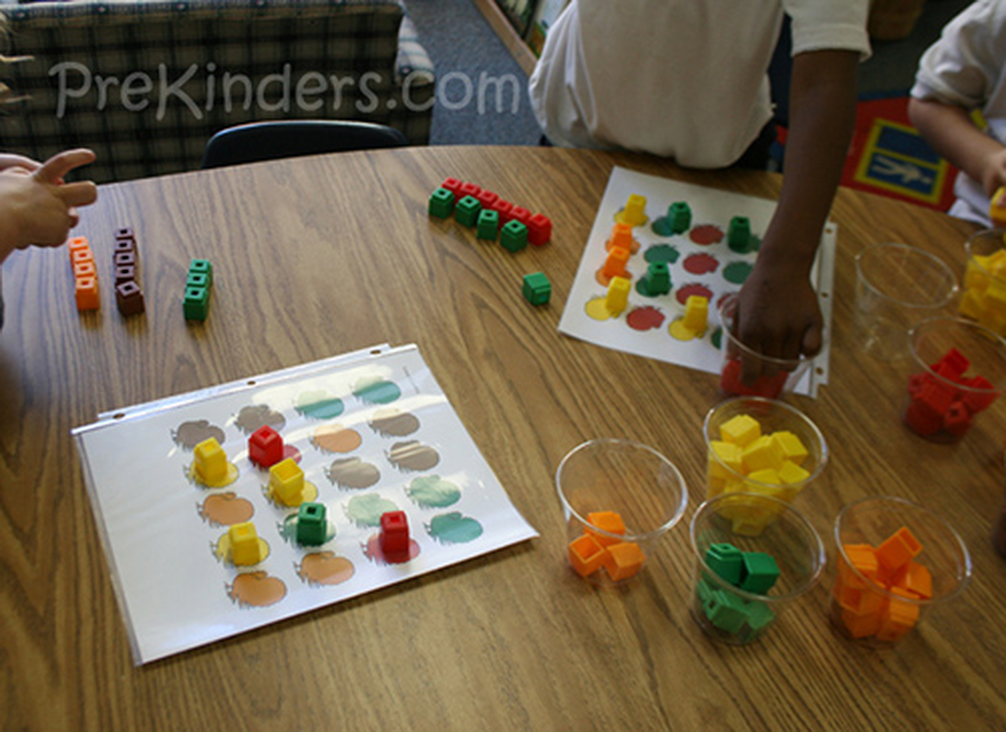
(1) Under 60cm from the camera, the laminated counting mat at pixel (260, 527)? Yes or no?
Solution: No.
